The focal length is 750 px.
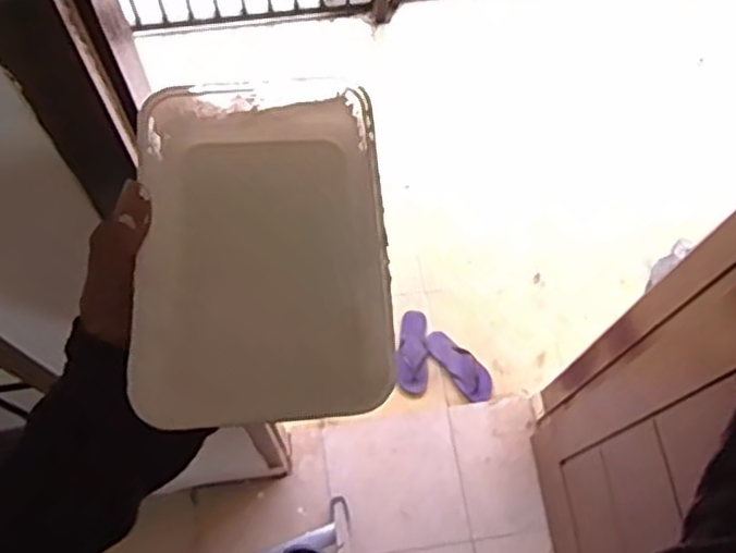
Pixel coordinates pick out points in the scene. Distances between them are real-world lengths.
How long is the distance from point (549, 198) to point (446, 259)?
1.435ft

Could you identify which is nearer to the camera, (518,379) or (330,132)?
(330,132)

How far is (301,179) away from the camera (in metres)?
0.39

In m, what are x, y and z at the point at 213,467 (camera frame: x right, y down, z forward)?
(-0.434, 0.539, 2.123)

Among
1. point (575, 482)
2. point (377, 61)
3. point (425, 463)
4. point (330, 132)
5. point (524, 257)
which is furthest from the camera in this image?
point (377, 61)

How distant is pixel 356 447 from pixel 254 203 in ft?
6.54

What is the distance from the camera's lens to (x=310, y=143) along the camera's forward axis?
0.40 meters

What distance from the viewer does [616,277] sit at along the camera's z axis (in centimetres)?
253.2

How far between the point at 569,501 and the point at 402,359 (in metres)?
0.65

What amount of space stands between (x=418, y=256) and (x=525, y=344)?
18.30 inches

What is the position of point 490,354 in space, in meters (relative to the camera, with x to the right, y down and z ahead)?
(0.403, 0.256, 2.477)

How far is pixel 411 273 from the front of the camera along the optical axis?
258.0cm

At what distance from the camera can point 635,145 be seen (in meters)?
2.77

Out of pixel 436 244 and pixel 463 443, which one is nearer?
pixel 463 443

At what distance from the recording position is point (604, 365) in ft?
5.83

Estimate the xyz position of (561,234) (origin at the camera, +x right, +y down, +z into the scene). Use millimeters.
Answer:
(668, -145, 2604)

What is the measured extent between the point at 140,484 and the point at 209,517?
1.93 metres

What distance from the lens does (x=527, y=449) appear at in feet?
7.50

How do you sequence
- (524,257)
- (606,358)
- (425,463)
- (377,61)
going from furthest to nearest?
1. (377,61)
2. (524,257)
3. (425,463)
4. (606,358)

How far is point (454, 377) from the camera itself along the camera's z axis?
7.816ft

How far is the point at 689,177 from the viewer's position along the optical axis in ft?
8.69

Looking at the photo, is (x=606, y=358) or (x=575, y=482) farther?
(x=575, y=482)

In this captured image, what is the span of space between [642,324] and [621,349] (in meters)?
0.19
